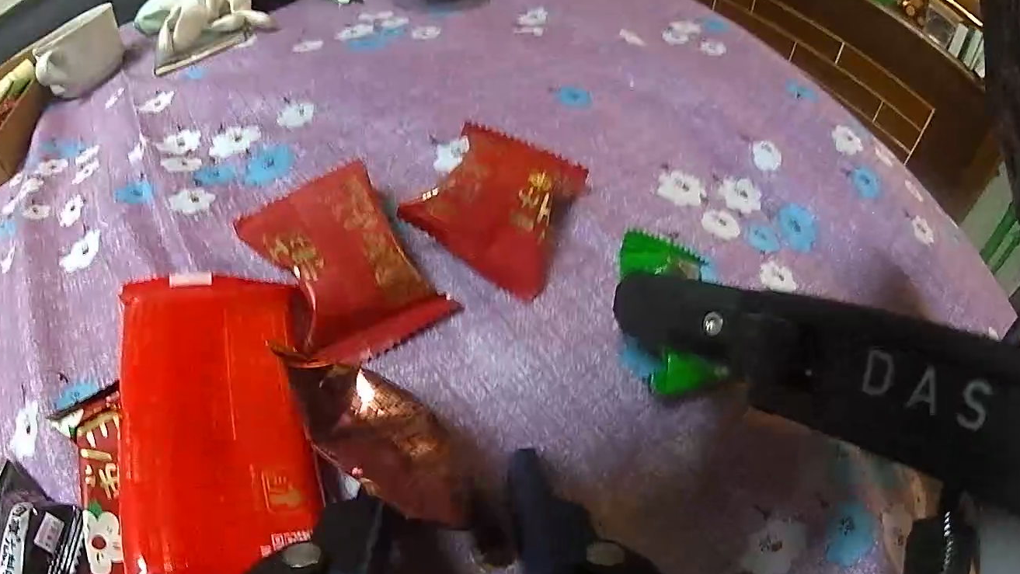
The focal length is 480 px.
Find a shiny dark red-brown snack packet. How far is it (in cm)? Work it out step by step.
Position in the image: (364, 424)
Endpoints: (285, 364), (469, 502)
Span in the image = √((469 − 285)² + (502 − 364)²) = 230 px
Actual span ≈ 5.3 cm
Depth = focal length × actual span / span in the image = 480 × 5.3 / 230 = 11.1 cm
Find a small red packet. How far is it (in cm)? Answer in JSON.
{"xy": [494, 210], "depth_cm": 14.8}
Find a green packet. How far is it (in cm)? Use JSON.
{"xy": [670, 374], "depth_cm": 11.7}
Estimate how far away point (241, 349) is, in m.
0.125
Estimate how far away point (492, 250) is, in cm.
15.1
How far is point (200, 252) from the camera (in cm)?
16.8
